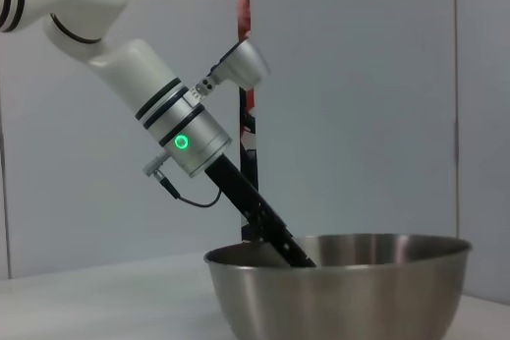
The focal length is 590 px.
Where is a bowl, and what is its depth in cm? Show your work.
Pixel: (367, 312)
Endpoints: (221, 309), (459, 300)
Apparent span = √((459 - 221)² + (309 - 300)²) = 238 px
Real span ≈ 18.3 cm
Depth = focal length · real span / apparent span = 590 · 18.3 / 238 = 45.4 cm
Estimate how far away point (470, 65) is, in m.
0.659
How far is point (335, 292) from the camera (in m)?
0.422
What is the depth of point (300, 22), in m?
0.891
